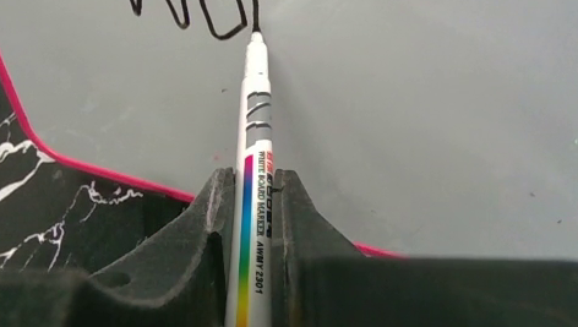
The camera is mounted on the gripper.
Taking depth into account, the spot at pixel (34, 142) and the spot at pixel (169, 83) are 12.1 centimetres apart.
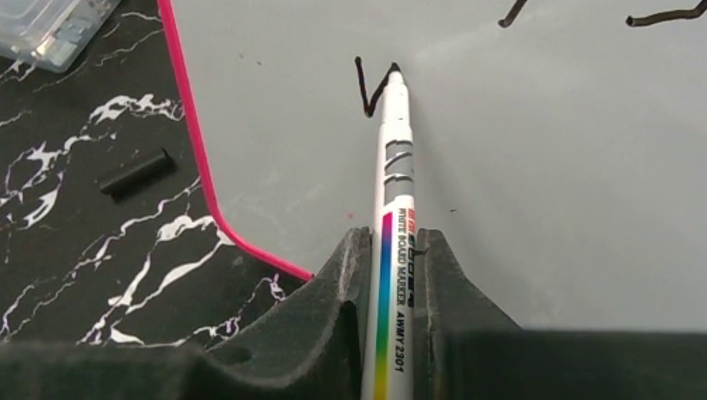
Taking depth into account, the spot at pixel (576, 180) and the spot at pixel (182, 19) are 16.1 centimetres apart.
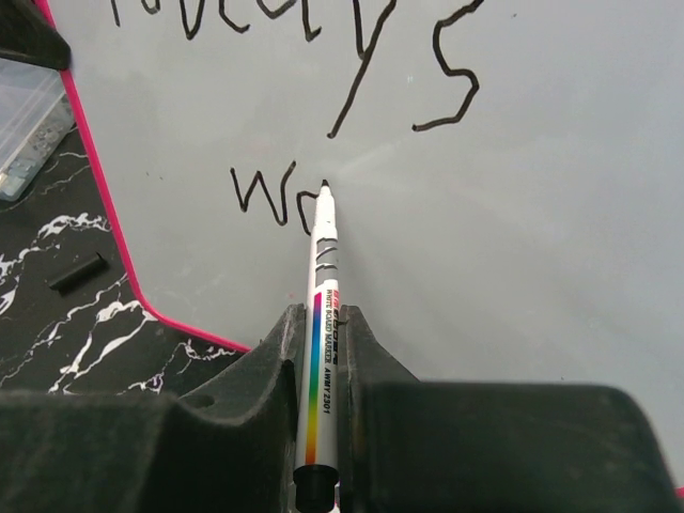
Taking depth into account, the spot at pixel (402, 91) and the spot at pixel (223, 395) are 12.9 centimetres apart.
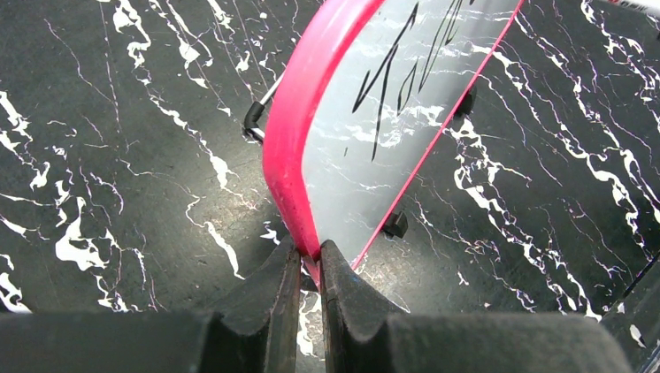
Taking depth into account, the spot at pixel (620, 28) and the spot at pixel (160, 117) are 54.3 centimetres apart.
